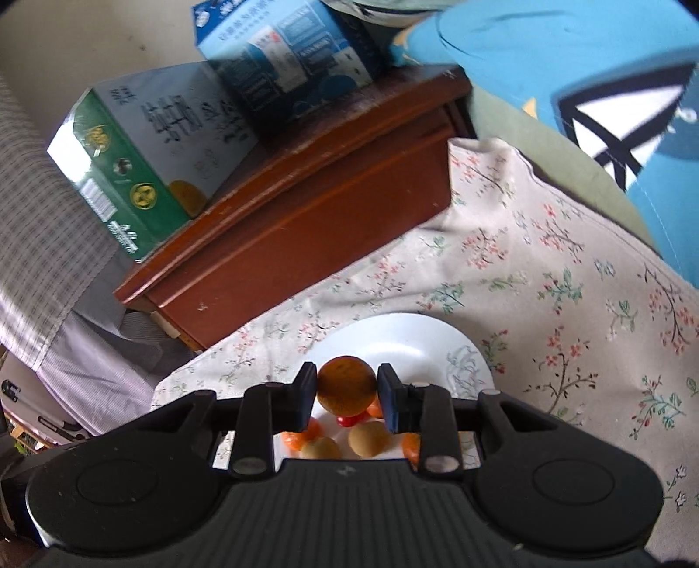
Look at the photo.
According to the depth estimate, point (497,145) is 24.8 centimetres from the camera.
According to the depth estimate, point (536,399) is 19.0 centimetres from the camera.
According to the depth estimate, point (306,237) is 35.7 centimetres from the camera.
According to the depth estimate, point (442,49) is 24.5 centimetres from the camera.
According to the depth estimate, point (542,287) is 23.6 centimetres from the camera.
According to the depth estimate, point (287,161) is 28.5 centimetres from the camera.
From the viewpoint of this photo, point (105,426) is 54.0 centimetres away.
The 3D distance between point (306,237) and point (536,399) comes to 27.9 centimetres.
